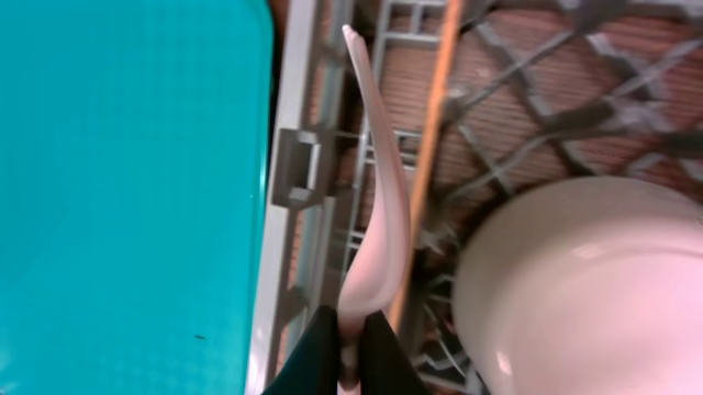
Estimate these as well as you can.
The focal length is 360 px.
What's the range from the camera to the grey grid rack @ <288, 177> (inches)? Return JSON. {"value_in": 5.5}
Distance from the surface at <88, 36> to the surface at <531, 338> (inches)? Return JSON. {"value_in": 14.0}
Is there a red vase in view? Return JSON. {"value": false}
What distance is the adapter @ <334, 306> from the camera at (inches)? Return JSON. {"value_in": null}
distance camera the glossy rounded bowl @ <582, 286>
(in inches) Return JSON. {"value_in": 4.6}
